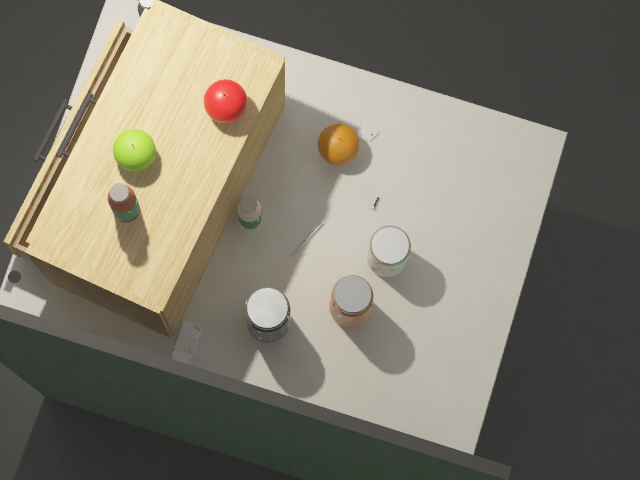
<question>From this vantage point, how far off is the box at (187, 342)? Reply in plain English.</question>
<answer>It's about 2.81 m away.</answer>
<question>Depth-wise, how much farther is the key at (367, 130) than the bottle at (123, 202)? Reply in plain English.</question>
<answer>Close to 0.42 m.</answer>
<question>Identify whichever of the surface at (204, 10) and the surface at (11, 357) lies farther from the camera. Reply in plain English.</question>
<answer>The surface at (204, 10).</answer>
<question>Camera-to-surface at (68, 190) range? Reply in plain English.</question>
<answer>Looks like 2.65 m.</answer>
